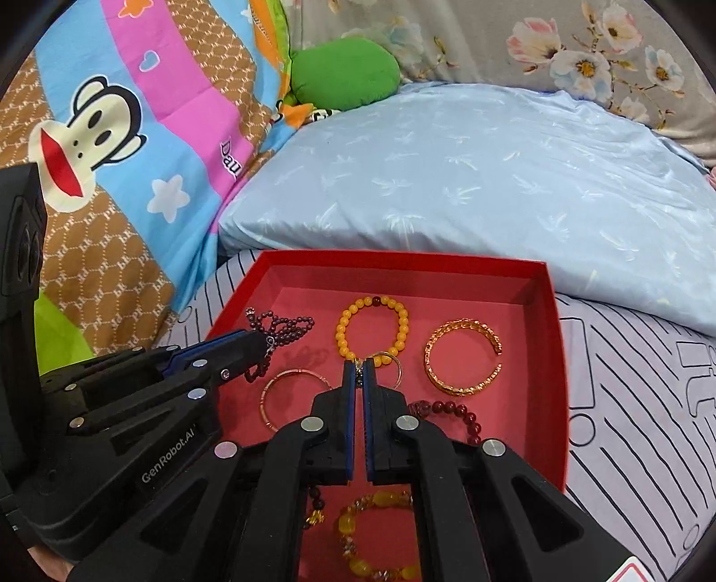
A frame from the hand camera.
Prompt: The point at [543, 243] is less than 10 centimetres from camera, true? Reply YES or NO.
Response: NO

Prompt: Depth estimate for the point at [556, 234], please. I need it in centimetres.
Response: 20.0 centimetres

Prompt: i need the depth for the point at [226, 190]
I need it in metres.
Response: 0.362 metres

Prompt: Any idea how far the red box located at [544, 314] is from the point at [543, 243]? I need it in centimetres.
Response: 8.0 centimetres

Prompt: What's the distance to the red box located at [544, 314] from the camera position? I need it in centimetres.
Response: 15.7 centimetres

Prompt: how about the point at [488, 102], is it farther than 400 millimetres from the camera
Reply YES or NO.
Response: YES

